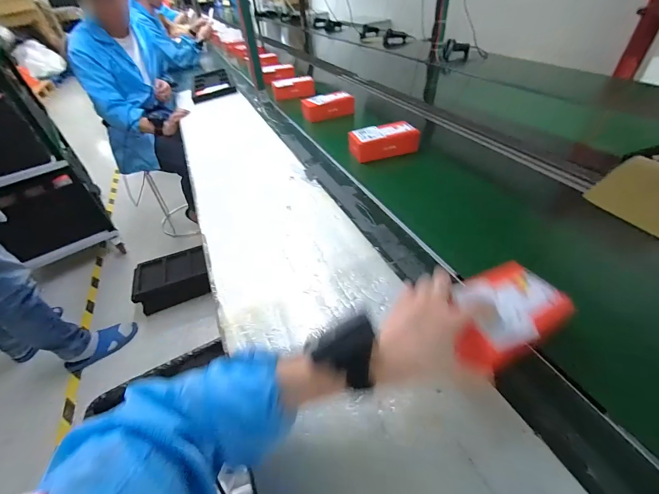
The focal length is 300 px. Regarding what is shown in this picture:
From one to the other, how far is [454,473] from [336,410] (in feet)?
0.472

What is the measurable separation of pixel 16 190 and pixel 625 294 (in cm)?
222.7

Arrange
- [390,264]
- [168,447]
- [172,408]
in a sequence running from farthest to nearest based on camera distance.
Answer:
1. [390,264]
2. [172,408]
3. [168,447]

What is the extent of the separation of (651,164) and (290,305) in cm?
82.7

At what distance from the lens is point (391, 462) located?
1.122 ft

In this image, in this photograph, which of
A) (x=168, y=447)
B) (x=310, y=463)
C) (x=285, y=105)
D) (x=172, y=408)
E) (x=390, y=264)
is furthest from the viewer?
(x=285, y=105)

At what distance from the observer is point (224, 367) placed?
1.021 feet

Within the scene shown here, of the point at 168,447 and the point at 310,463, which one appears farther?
the point at 310,463

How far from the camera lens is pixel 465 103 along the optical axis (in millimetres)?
1518

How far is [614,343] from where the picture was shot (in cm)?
68.3

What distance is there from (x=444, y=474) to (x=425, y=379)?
10.0cm

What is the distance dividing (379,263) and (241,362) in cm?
31.5

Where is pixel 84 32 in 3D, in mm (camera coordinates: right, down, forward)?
(-952, -836, 1177)

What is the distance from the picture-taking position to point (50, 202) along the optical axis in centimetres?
148.4

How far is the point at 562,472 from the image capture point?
311 millimetres

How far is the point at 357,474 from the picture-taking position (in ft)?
1.116

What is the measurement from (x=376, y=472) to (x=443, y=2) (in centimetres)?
180.1

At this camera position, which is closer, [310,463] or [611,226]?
[310,463]

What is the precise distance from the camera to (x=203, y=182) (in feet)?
2.684

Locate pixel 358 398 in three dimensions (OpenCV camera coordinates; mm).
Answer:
(37, 196, 392)

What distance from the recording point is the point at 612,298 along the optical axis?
2.222ft

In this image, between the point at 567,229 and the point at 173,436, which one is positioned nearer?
the point at 173,436

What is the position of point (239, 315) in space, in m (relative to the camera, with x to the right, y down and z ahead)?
(-0.154, 0.116, 0.516)
